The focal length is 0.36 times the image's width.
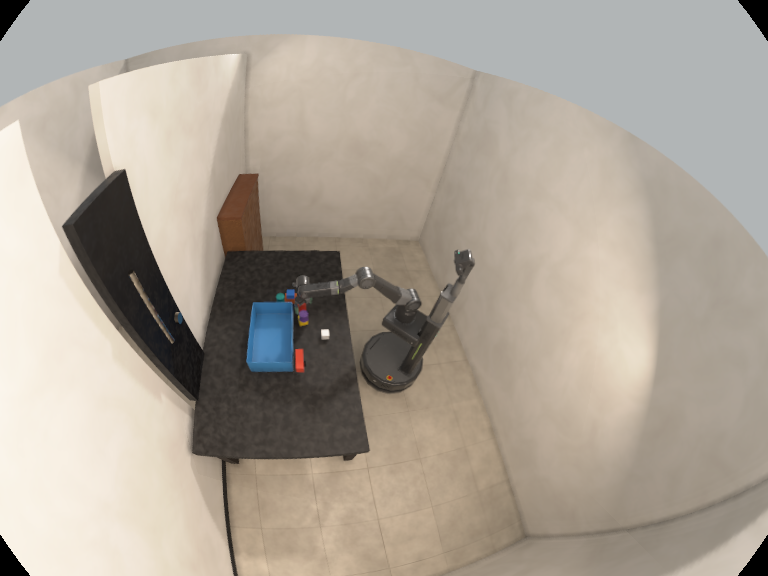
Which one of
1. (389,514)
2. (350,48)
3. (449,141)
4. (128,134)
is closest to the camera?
(128,134)

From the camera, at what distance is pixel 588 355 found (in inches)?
54.55

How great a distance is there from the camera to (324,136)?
2653 millimetres

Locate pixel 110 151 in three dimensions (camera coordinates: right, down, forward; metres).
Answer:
(-0.968, -0.483, 0.535)

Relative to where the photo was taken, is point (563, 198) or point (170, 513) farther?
point (563, 198)

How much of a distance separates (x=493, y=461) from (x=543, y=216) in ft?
7.10

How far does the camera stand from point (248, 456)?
1.18 meters

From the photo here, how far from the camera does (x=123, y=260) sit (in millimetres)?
675

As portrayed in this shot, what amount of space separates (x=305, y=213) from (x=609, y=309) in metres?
3.34

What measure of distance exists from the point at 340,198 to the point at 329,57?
173.3 centimetres

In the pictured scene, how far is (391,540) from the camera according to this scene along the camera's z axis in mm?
1472

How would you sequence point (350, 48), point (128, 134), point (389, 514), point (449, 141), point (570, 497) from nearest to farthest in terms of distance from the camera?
point (128, 134), point (570, 497), point (389, 514), point (350, 48), point (449, 141)

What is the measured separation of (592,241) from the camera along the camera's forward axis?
136.7cm

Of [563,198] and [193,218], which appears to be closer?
[193,218]

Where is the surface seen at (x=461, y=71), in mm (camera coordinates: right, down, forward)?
(850, -2374, 2277)

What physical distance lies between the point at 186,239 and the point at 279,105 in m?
1.83

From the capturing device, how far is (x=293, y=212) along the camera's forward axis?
3.30m

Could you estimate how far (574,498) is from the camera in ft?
3.99

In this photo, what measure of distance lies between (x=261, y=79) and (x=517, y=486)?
14.956ft

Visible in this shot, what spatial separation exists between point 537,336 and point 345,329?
1447mm

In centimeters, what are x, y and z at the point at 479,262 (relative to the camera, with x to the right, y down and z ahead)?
(95.0, -25.4, 261.6)

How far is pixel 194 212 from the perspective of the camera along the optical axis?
1448 mm

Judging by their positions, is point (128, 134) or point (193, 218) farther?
point (193, 218)
